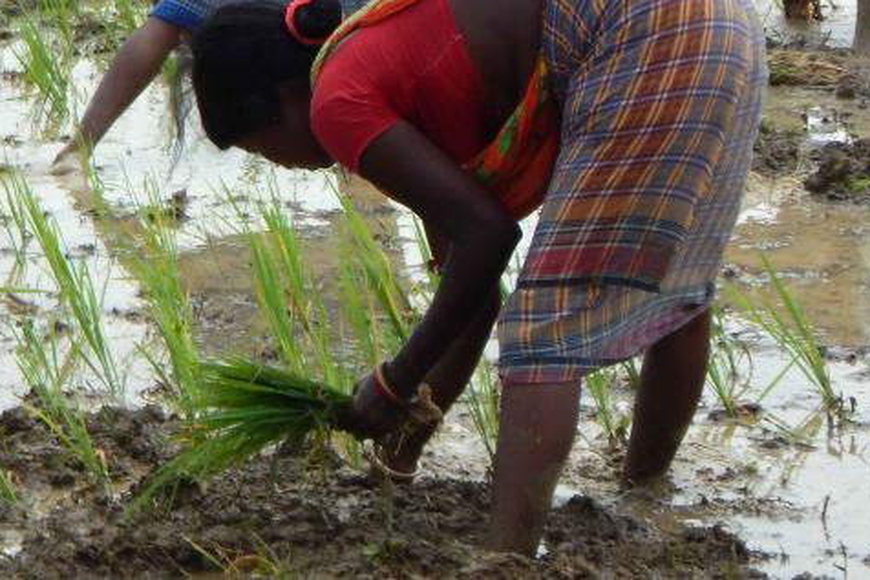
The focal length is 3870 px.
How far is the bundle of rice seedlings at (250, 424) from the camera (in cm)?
540.6
